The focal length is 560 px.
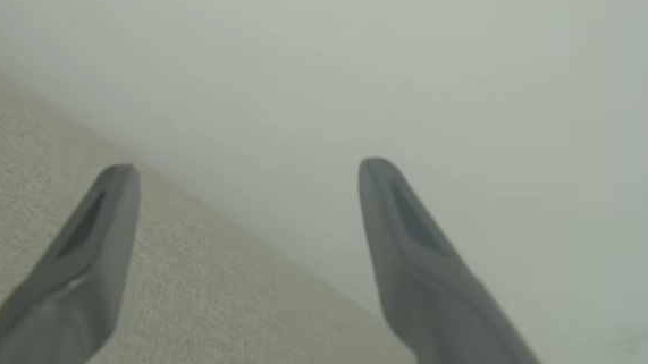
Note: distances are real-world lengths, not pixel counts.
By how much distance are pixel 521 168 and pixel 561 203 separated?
8.1cm

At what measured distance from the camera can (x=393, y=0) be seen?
1.882ft

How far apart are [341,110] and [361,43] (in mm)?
79

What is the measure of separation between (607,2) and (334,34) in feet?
0.979

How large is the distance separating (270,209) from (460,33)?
295mm

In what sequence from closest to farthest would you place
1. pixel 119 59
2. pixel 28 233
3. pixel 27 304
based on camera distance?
pixel 27 304 → pixel 28 233 → pixel 119 59

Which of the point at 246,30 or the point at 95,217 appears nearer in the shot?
the point at 95,217

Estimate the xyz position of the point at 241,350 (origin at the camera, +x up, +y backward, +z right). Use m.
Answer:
(-0.107, -0.357, -0.053)

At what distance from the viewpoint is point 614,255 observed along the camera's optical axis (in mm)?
782

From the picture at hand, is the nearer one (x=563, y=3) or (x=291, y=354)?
(x=291, y=354)

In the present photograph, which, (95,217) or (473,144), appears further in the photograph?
(473,144)

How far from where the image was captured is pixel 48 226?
1.028 feet

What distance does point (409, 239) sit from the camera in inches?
3.42

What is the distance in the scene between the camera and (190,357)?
31.9 centimetres

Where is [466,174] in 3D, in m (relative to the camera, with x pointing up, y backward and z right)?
(0.010, -0.688, 0.171)

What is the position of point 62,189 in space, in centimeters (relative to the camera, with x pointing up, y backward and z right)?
(-0.6, -34.8, -16.9)

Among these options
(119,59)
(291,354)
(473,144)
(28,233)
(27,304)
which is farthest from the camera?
(473,144)

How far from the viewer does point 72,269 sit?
0.256ft

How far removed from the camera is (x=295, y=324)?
1.404 feet

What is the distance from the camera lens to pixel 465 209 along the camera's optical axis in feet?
2.338

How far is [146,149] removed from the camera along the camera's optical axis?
61.6cm

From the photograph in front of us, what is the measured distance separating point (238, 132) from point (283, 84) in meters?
0.075

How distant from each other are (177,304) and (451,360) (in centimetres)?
29.7
